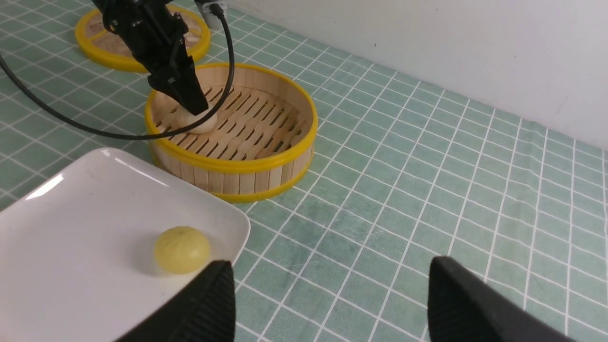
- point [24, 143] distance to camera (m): 0.56
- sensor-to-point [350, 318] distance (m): 0.46
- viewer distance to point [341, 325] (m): 0.45
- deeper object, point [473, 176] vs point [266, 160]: point [473, 176]
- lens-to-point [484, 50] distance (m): 0.75
